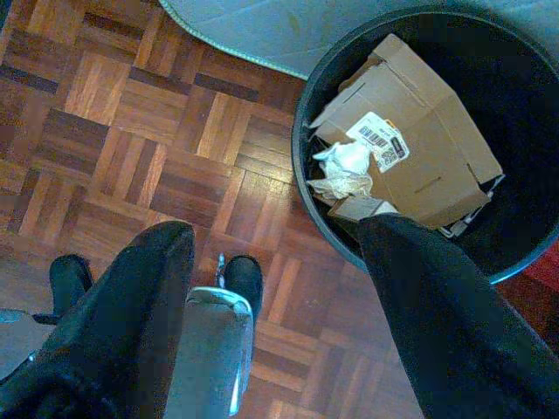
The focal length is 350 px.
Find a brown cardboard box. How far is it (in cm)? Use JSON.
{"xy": [430, 166], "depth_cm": 44.0}
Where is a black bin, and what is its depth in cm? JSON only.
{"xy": [503, 78], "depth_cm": 39.7}
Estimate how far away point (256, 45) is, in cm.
59.0
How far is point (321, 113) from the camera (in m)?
0.407
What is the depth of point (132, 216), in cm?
66.3
